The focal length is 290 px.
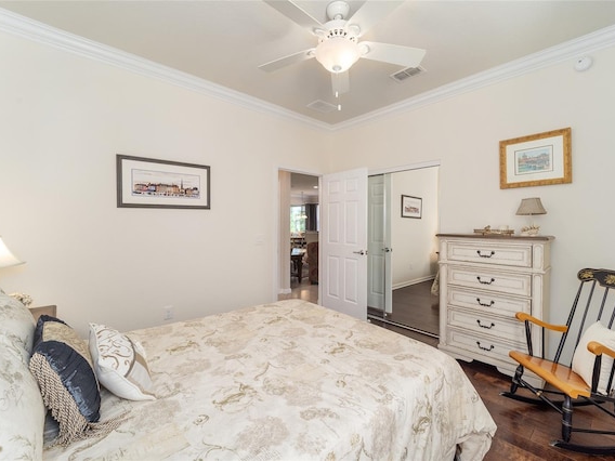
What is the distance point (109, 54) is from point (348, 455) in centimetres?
334

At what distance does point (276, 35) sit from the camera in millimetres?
2292

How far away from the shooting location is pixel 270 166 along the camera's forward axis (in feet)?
12.2

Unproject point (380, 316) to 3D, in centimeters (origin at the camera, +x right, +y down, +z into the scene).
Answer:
(109, 127, 419)

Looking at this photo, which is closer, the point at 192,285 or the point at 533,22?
the point at 533,22

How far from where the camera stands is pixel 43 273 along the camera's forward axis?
2329mm

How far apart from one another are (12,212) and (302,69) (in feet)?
8.69

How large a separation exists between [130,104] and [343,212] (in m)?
2.65

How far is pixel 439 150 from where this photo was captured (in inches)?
126

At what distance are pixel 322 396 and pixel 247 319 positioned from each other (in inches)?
41.6

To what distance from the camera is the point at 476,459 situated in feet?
4.90

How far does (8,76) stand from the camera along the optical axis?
2206 mm

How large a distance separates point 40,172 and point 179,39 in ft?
4.99

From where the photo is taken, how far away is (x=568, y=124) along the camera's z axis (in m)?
2.38

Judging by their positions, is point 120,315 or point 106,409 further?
point 120,315

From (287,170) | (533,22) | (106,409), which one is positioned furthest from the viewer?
(287,170)

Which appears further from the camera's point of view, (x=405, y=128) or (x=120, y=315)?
(x=405, y=128)

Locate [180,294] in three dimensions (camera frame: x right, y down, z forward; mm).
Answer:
(-1298, 659, 2989)

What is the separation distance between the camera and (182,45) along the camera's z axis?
8.14 feet

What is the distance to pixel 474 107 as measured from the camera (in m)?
2.93

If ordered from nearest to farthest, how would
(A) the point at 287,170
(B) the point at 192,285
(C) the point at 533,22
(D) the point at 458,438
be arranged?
(D) the point at 458,438
(C) the point at 533,22
(B) the point at 192,285
(A) the point at 287,170

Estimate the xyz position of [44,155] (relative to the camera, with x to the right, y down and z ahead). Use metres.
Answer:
(-2.06, -0.59, 2.33)

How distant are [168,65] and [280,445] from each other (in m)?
3.20
